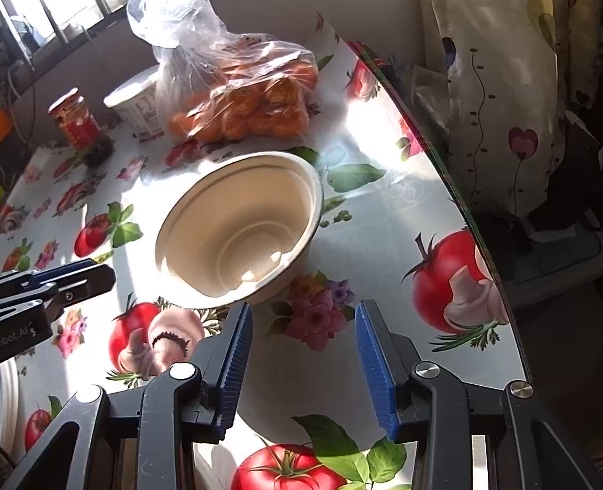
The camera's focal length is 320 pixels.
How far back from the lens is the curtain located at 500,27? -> Around 25 cm.
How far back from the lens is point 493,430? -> Around 6 cm.
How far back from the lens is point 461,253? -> Around 19 cm.
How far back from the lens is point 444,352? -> Around 17 cm.
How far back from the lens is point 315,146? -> Around 31 cm.
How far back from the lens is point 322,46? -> Around 44 cm.
